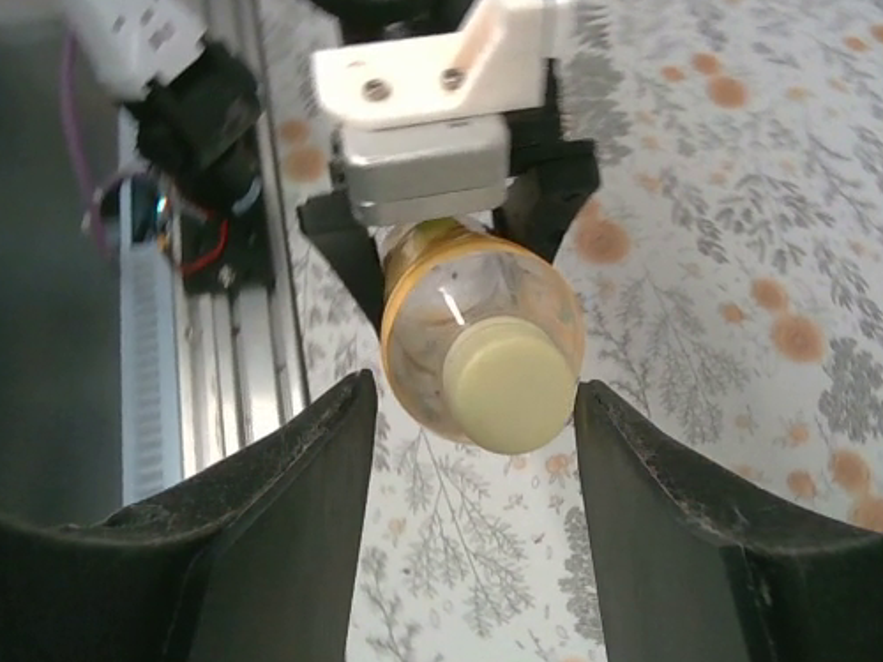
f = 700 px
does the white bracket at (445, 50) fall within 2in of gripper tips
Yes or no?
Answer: No
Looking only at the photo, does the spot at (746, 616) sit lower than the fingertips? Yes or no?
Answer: Yes
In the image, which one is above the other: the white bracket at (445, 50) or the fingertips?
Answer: The white bracket at (445, 50)
